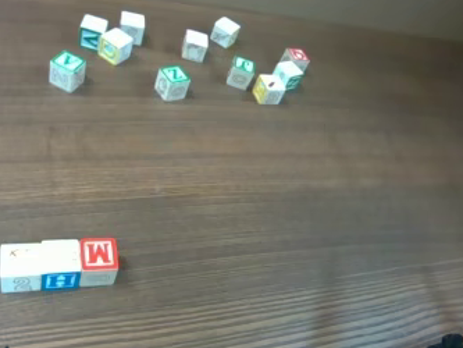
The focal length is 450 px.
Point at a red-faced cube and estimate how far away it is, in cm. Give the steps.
Location: (98, 248)
Endpoints: (98, 238), (98, 286)
Apparent span = 286 − 238 = 48 px
True span ≈ 4.1 cm
Distance from the camera = focal length × true span ÷ apparent span = 450 × 4.1 ÷ 48 = 38.4 cm
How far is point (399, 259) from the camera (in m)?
0.531
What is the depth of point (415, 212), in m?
0.593
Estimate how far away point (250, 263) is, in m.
0.459
